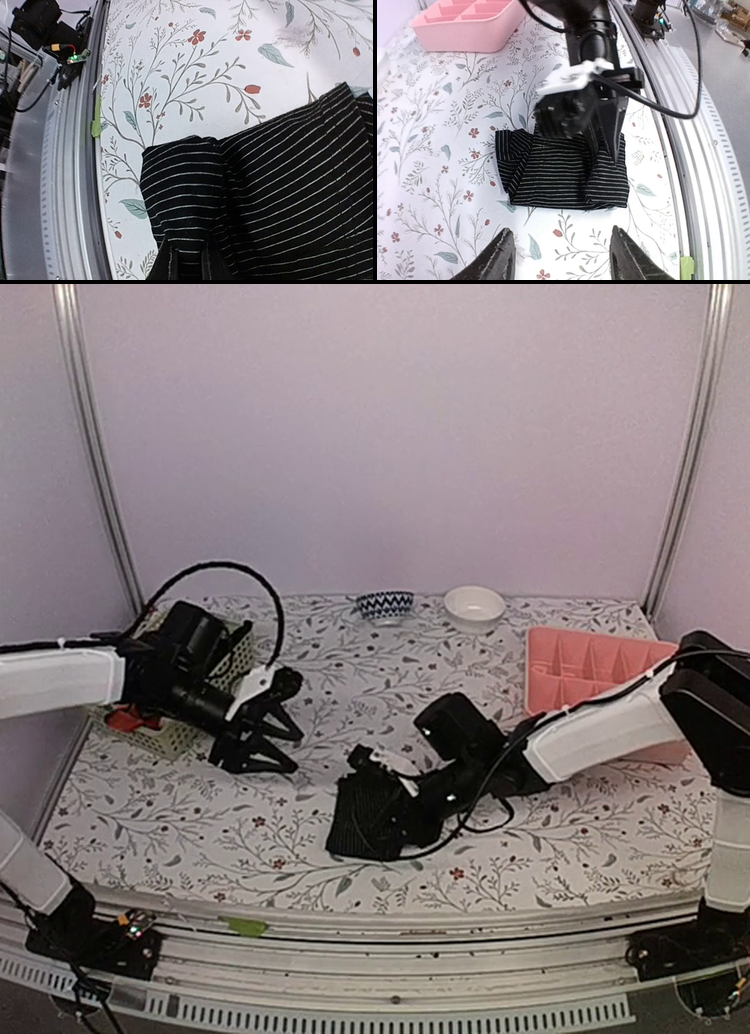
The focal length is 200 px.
What depth would a depth sensor at the camera report for the lit green lamp located at <73, 58>? Roughly is fine. ~29 cm
Compute the depth of the cloth located at <262, 192> in camera coordinates. Roughly is fine. ~10 cm
How far back from the lens is point <238, 225>? Roughly is fine. ~9 cm
How far would I have to move to get from the cloth located at <262, 192> to the lit green lamp located at <73, 58> in a straight line? Roughly is fine. ~35 cm
Camera-to-point <234, 175> range? Roughly is fine. ~11 cm
Which sits further from the lens, point <196, 198> or point <223, 85>? Point <223, 85>
Ranking point <113, 268> and point <341, 21> by distance from the camera, which comes out farther? Point <113, 268>
What is the depth value of point <127, 206>? Roughly is fine. ~15 cm
